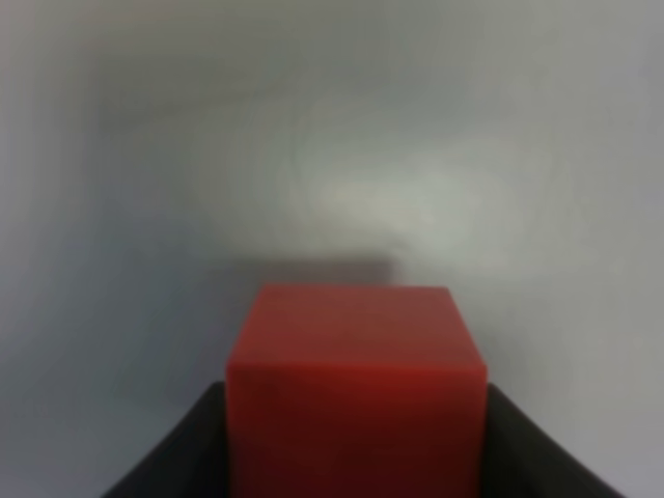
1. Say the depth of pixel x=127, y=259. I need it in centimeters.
Depth: 16.7 cm.
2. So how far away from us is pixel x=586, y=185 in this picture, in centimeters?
Pixel x=586, y=185 sits about 16.8 cm away.
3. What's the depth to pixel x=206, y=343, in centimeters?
I'd estimate 17.2 cm.
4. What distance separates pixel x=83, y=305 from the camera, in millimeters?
That's 168 mm.
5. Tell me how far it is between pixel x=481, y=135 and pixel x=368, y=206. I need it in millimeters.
They're about 35 mm apart.
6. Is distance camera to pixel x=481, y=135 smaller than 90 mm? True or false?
False
